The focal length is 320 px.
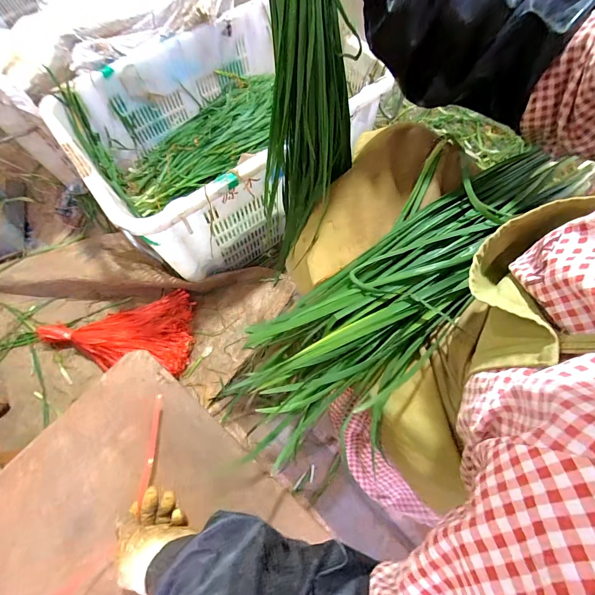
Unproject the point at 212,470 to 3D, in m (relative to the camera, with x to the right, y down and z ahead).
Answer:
(-0.111, 0.225, 0.413)

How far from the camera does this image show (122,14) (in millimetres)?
922

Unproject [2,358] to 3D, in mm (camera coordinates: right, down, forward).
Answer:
(-761, 158, 823)

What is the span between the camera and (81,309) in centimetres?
86.6

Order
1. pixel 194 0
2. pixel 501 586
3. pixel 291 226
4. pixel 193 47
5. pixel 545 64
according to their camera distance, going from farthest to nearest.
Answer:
1. pixel 193 47
2. pixel 194 0
3. pixel 291 226
4. pixel 545 64
5. pixel 501 586

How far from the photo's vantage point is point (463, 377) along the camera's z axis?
0.310 meters

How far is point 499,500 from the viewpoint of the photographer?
13.3cm

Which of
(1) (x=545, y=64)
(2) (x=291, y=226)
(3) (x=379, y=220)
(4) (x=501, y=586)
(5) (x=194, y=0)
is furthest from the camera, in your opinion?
(5) (x=194, y=0)

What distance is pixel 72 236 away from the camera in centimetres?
93.9

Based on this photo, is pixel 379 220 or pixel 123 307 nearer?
pixel 379 220

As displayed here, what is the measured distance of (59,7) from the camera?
87.9 centimetres

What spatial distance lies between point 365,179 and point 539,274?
247mm

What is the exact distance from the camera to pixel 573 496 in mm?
114

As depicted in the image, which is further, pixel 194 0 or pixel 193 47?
pixel 193 47

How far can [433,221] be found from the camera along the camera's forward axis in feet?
1.264

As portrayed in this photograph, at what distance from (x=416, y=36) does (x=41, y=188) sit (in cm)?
117.4

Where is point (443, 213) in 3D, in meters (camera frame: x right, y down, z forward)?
(0.178, -0.103, 0.385)

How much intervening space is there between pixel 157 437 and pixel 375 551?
1.582 feet

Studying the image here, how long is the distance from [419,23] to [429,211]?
0.606ft

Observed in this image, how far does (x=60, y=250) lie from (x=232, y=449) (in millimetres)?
810

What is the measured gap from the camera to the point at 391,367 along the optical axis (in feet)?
1.147

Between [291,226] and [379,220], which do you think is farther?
[291,226]

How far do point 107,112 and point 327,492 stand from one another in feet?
3.303
